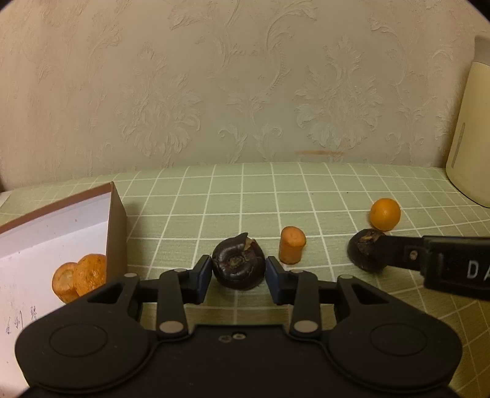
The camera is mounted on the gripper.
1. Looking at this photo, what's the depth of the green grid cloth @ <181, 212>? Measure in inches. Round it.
I'd say 9 inches.
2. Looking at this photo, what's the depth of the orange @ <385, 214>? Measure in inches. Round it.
I'd say 7 inches.
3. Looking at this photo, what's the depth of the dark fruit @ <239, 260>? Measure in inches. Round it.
I'd say 6 inches.
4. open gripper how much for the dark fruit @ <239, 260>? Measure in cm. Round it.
Maybe 3 centimeters.
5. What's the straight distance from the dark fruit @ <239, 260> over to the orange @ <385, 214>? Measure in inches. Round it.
Around 6 inches.
